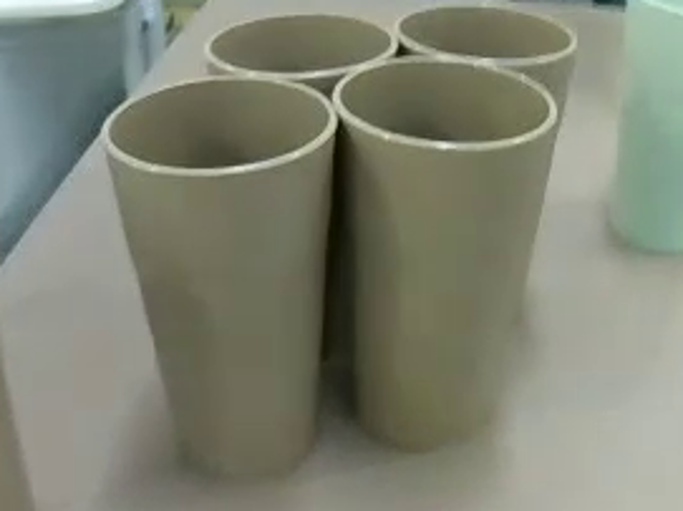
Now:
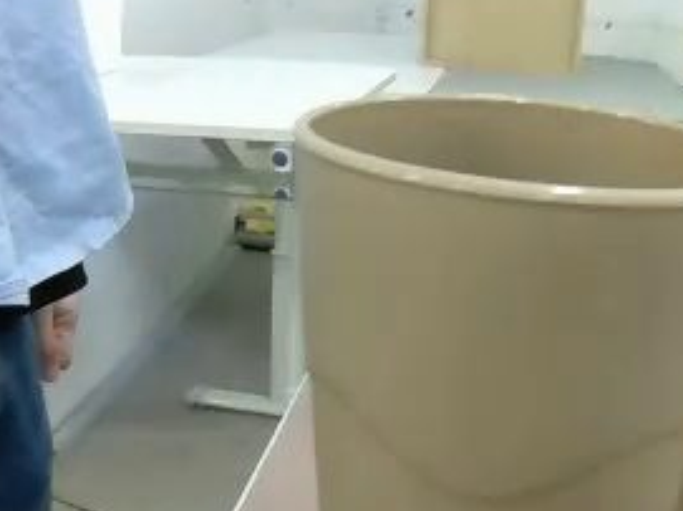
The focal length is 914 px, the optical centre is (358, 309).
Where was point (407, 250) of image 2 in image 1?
out of view
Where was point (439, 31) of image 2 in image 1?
out of view
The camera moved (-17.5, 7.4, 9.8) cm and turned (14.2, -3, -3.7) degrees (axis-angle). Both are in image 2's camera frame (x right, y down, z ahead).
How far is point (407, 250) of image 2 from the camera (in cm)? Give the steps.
Same point in image 1: out of view, so can't triangulate
Estimated depth ≈ 13.3 cm
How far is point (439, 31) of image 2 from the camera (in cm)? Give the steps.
Same point in image 1: out of view, so can't triangulate
Estimated depth ≈ 217.5 cm
